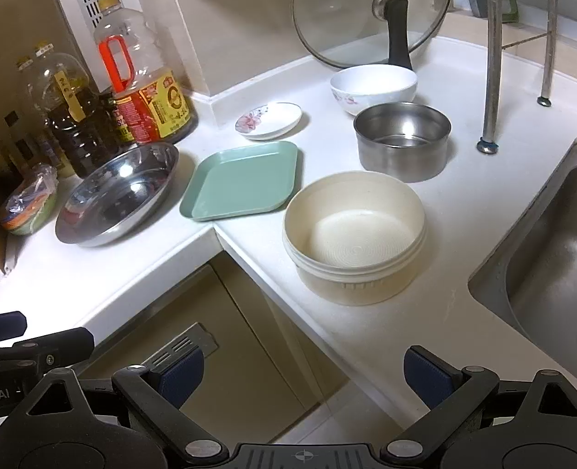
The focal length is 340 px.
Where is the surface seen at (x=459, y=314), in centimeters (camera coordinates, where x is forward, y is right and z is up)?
(24.4, 13.5, -6.1)

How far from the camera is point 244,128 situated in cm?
51.9

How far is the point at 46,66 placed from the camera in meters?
0.44

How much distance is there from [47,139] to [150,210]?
391 mm

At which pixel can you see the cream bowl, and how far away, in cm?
(353, 237), 32.3 cm

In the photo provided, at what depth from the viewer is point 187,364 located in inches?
4.07

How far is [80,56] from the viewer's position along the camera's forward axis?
1.747 feet

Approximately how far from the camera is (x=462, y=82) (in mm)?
533

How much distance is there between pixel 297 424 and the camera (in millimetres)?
893

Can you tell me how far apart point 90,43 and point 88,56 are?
28 mm

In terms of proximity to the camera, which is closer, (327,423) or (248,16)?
(248,16)

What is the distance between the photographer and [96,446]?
0.05 m

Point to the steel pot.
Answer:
(402, 140)

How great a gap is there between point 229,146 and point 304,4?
0.30 metres

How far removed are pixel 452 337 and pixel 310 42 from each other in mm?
553

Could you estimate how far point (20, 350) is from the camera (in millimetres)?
115

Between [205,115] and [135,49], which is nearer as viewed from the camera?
[135,49]

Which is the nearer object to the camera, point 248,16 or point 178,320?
point 178,320

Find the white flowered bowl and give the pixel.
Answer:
(372, 87)

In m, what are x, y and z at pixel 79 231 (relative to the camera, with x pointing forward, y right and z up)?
(0.429, -0.299, 0.011)
